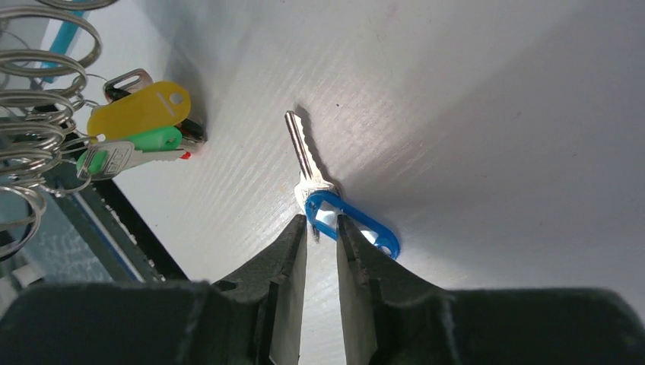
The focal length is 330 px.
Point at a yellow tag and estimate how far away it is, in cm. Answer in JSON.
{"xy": [155, 108], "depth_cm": 15.9}
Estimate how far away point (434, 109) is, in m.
0.113
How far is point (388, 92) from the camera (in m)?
0.119
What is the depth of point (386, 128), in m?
0.125
